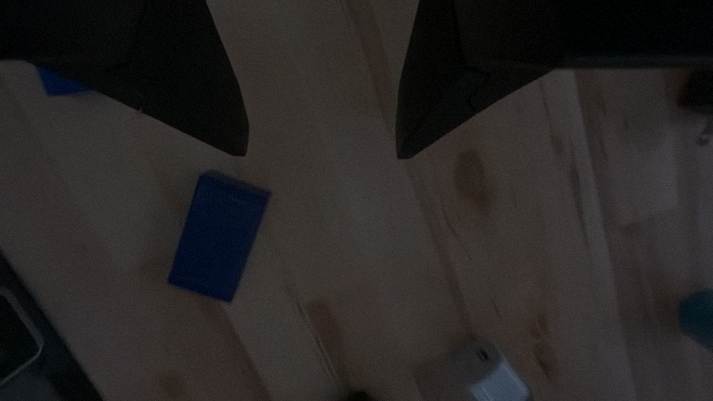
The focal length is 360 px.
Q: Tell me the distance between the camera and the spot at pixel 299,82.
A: 6.9 in.
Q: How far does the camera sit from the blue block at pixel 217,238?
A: 7.0 in.
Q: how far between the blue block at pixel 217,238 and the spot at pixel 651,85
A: 9.2 in.
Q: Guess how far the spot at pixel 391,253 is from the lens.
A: 8.0 in.
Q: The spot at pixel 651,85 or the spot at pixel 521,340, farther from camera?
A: The spot at pixel 521,340.
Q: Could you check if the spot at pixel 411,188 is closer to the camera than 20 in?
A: Yep.
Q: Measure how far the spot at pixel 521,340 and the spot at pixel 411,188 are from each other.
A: 4.8 in.
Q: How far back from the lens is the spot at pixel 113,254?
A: 7.6 in.
